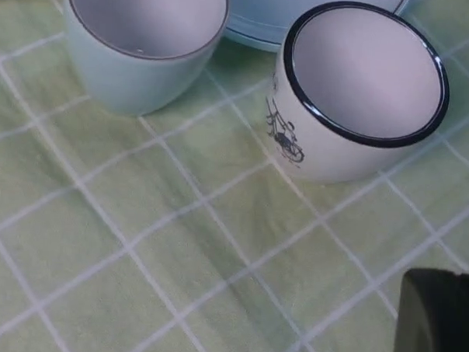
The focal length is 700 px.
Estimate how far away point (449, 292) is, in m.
0.10
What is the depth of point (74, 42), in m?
0.31
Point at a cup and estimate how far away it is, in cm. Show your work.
Location: (359, 94)
Edge pixels: (336, 181), (381, 9)
Apparent size = √((381 − 336)² + (181 − 9)²) = 178 px
Physical size ≈ 8.4 cm
Distance from the camera = focal length × physical size ÷ apparent size = 700 × 8.4 ÷ 178 = 33.0 cm
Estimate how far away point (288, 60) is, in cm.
30.5
